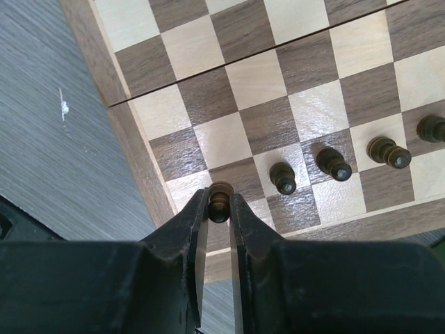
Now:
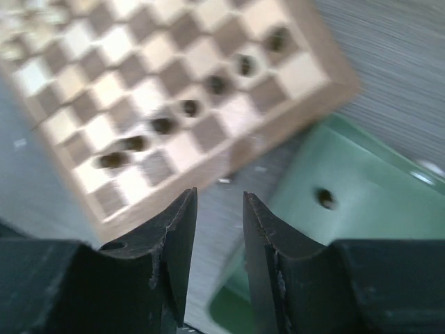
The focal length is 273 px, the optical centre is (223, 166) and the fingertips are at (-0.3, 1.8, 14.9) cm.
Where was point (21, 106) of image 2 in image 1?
[98, 62]
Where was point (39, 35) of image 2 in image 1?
out of view
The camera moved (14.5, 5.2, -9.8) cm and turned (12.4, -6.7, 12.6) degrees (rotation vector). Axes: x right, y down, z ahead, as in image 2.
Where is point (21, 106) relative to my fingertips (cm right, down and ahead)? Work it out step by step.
Match in image 1: (98, 62)
Lens distortion: small
With the camera's turn undone = (98, 62) rotated by (-12.4, 6.7, -12.6) degrees = (128, 151)
Shift in x = 128 - 21 = 107 px
Pixels from centre = 128 - 223 = -95 px
Depth = (focal length * move right - pixels from centre * move ahead) / shift = (273 * 14.5 - (-95) * (-9.8)) / 107 = (3958.5 - 931) / 107 = 3027.5 / 107 = 28.3 cm
Right of the camera ≈ -21.3 cm
Down from the camera ≈ -6.3 cm
Offset = (right, down, depth) - fingertips = (-21.3, -6.3, 28.3) - (-0.3, 1.8, 14.9) = (-21.0, -8.1, 13.4) cm
Between the fingers? no
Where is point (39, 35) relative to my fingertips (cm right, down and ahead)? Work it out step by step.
Match in image 1: out of view, so can't triangulate
Estimated depth ≈ 26.6 cm
Right of the camera ≈ -18.2 cm
Down from the camera ≈ -13.0 cm
Offset = (right, down, depth) - fingertips = (-18.2, -13.0, 26.6) - (-0.3, 1.8, 14.9) = (-17.9, -14.8, 11.7) cm
Between the fingers? no
